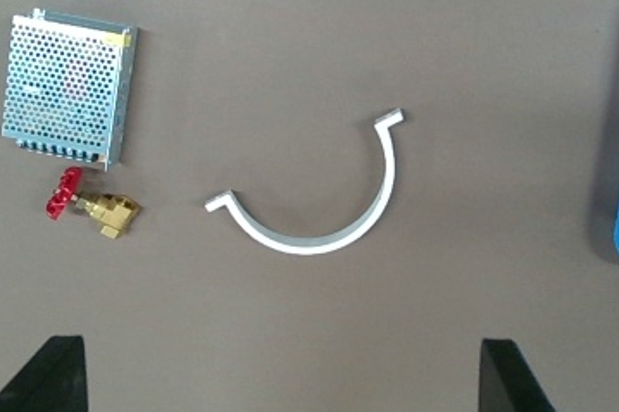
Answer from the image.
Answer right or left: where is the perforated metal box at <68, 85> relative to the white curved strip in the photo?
left
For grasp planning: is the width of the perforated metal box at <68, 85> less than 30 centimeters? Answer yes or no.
yes
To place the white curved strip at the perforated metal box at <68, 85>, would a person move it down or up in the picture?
up
